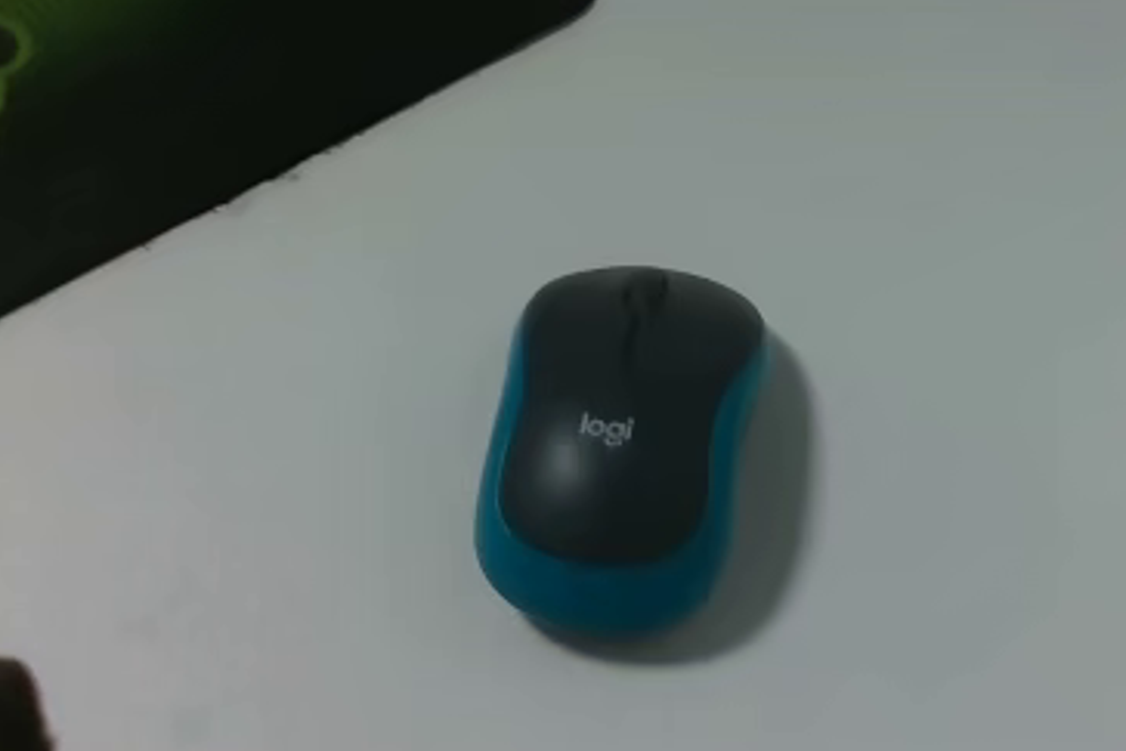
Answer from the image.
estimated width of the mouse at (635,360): 5.1 centimetres
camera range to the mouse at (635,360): 40.3 centimetres
